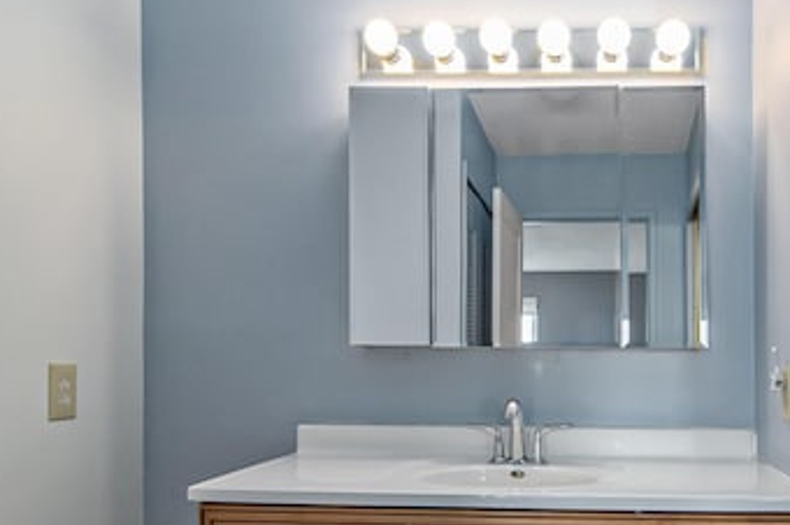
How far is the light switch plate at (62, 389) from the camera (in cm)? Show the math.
Opposite edges: (62, 362), (62, 421)
True size ~ 13.2 cm
Size in pixels = 421 - 362 = 59 px
Focal length ~ 880 px
Distance from the camera = focal length * true size / size in pixels = 880 * 13.2 / 59 = 196.9 cm
